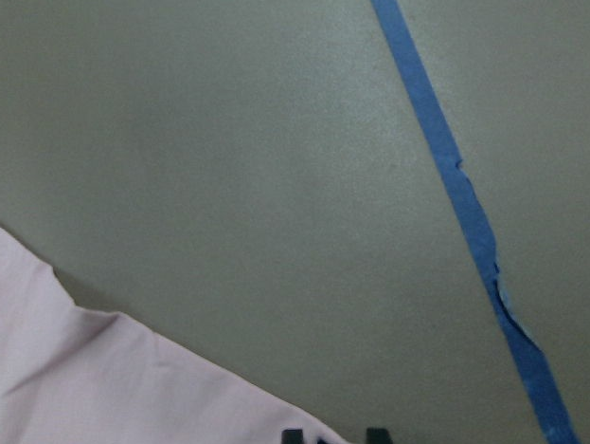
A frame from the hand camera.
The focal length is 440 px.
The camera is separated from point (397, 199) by 17.1 cm.
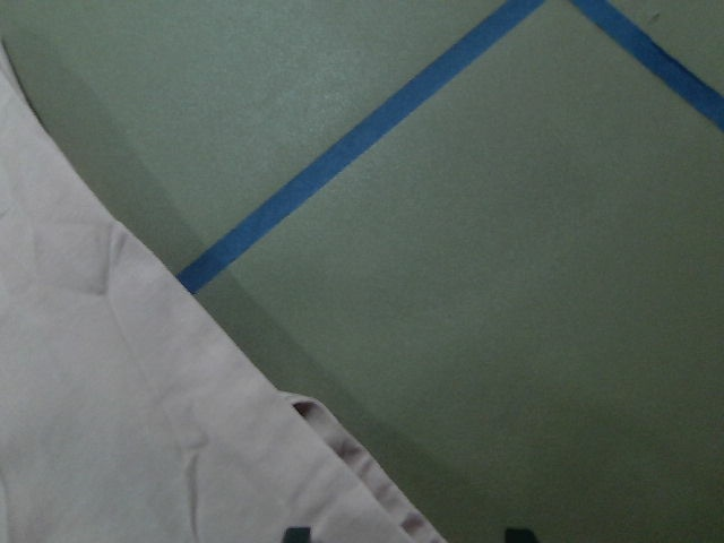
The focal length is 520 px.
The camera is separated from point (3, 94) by 21.5 cm.
